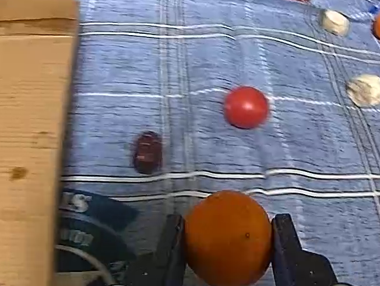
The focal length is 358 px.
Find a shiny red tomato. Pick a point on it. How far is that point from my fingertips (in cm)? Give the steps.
Where the fingertips would meet: at (228, 224), depth ≈ 13.1 cm
Shiny red tomato: at (246, 107), depth ≈ 24.5 cm
Ahead = object depth − fingertip depth = 24.5 − 13.1 = 11.4 cm
Right of the fingertips ≈ 1.2 cm
Down from the fingertips ≈ -5.1 cm
Total distance = √(ahead² + right² + down²) = √(11.4² + 1.2² + (-5.1)²) = 12.5 cm
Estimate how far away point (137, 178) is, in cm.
21.4
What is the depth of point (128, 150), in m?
0.23
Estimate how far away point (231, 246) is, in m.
0.10
